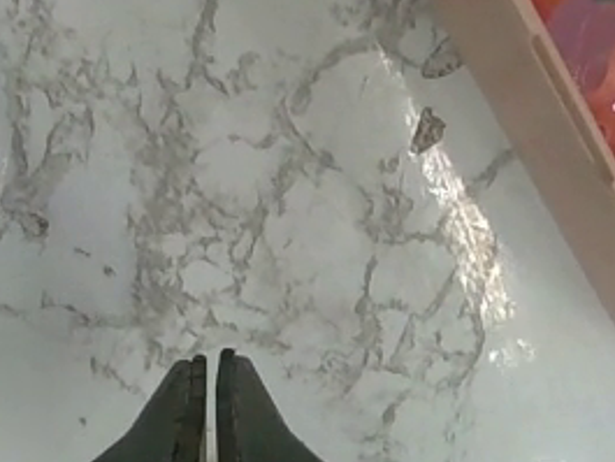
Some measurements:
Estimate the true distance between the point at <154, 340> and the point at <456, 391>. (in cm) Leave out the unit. 6.4
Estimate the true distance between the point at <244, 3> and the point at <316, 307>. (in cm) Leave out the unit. 5.9
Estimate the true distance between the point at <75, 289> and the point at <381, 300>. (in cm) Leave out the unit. 5.9
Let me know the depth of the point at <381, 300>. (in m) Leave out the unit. 0.181
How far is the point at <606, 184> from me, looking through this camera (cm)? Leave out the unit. 13.6
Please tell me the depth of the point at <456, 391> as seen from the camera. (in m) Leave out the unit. 0.191
